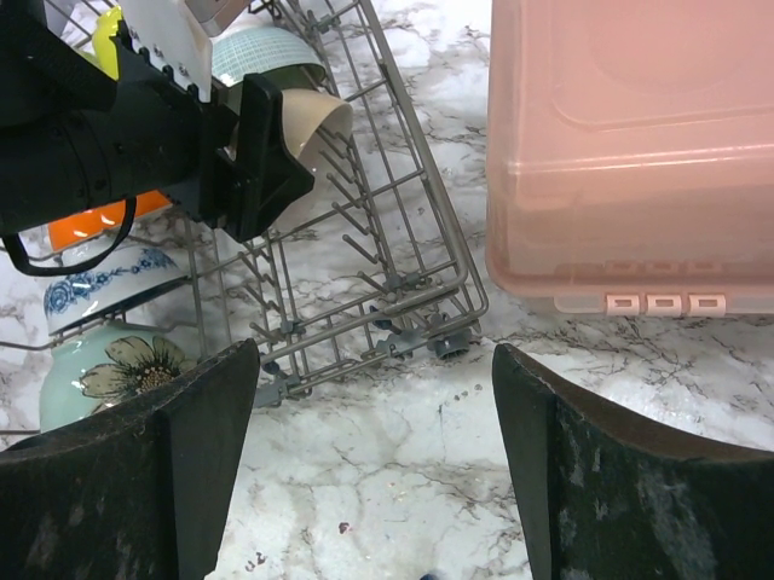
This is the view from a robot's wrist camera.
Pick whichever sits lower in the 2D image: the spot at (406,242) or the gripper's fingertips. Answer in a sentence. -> The gripper's fingertips are lower in the 2D image.
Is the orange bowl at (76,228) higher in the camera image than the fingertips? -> Yes.
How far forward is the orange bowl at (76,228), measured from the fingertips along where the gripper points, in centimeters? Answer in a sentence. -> Measured along the approach axis, the fingertips are short of the orange bowl at (76,228) by 21.6 cm.
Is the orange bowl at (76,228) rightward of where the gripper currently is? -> no
